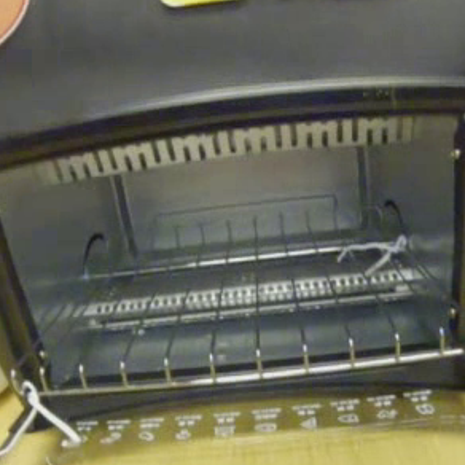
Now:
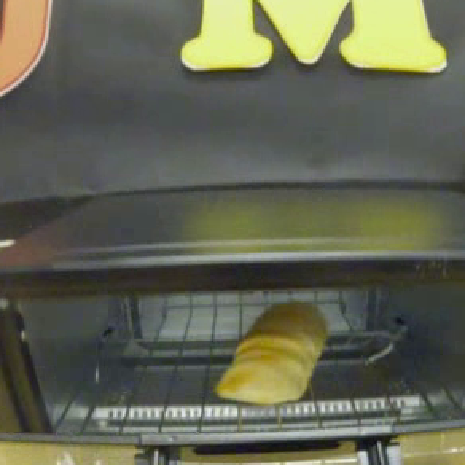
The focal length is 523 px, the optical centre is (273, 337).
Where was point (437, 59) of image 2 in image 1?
out of view
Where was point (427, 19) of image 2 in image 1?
out of view
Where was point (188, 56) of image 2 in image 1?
out of view
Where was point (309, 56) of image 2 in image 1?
out of view
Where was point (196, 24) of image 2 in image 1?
out of view
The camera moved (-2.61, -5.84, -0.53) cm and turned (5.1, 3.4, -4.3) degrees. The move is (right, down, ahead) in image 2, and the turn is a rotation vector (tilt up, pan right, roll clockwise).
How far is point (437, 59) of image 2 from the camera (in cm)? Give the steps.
Match in image 1: out of view, so can't triangulate
Estimated depth ≈ 57.1 cm
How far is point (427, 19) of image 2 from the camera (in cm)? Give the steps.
Match in image 1: out of view, so can't triangulate
Estimated depth ≈ 56.0 cm
